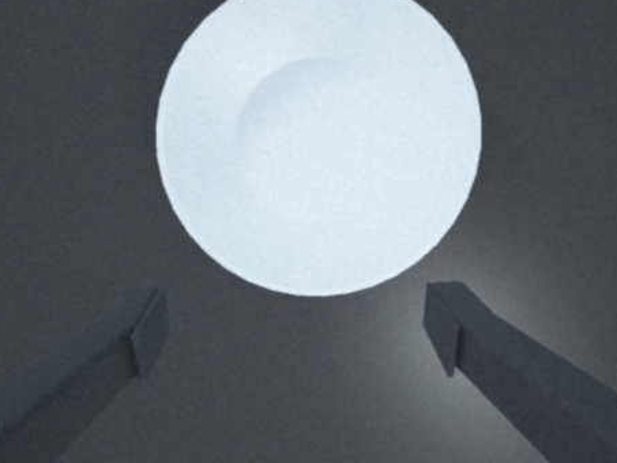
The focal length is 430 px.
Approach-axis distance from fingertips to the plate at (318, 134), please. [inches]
4.5

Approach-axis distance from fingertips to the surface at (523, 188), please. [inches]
4.6

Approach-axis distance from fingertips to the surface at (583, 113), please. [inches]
4.7

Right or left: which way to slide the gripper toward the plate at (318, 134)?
right

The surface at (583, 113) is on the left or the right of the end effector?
right

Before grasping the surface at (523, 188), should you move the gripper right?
yes

